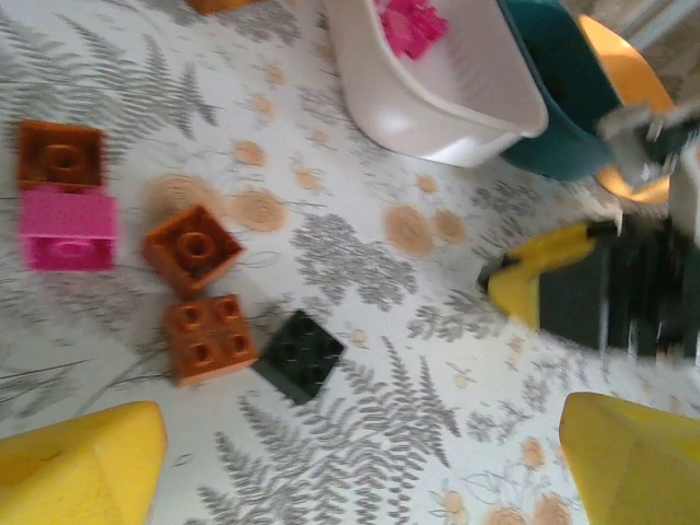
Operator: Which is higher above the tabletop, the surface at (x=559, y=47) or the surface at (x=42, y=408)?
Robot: The surface at (x=559, y=47).
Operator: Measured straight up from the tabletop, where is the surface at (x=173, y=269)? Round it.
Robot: Approx. 2 cm.
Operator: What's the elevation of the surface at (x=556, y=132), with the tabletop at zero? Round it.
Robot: Approx. 6 cm.
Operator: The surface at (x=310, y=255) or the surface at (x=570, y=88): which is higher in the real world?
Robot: The surface at (x=570, y=88).
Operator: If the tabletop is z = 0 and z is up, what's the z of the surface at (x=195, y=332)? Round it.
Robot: Approx. 2 cm.
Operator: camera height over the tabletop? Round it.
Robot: Approx. 20 cm.
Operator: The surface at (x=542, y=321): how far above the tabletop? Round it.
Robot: Approx. 5 cm.
